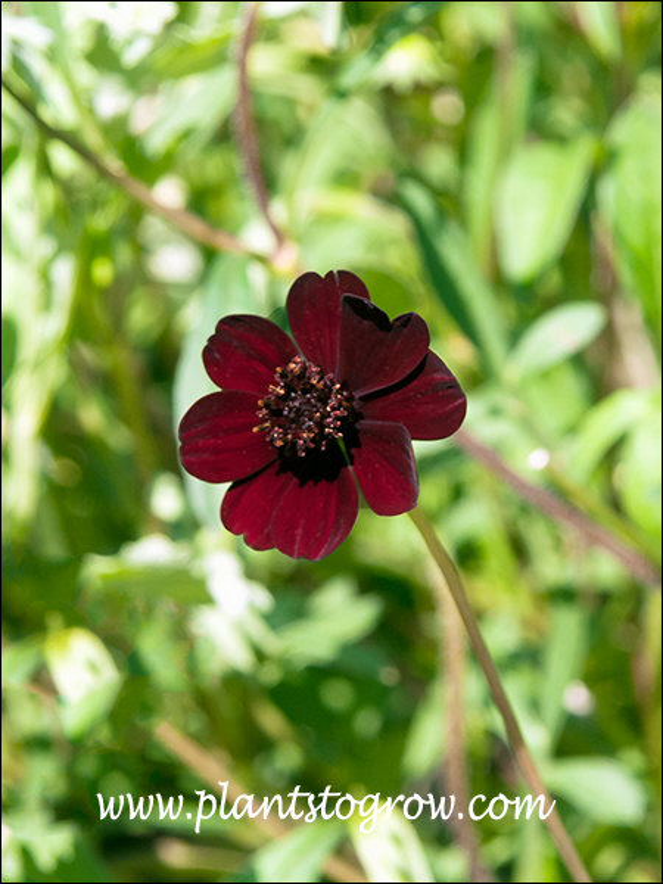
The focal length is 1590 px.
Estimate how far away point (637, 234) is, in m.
0.273
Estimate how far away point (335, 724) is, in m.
0.327
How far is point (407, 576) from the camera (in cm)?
37.0
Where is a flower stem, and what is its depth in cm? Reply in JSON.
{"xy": [498, 693], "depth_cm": 22.9}
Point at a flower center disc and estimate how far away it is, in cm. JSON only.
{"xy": [304, 408], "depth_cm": 22.3}
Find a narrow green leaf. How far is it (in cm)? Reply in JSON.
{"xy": [455, 274], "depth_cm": 30.8}
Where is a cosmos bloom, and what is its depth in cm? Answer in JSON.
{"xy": [318, 414], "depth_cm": 22.3}
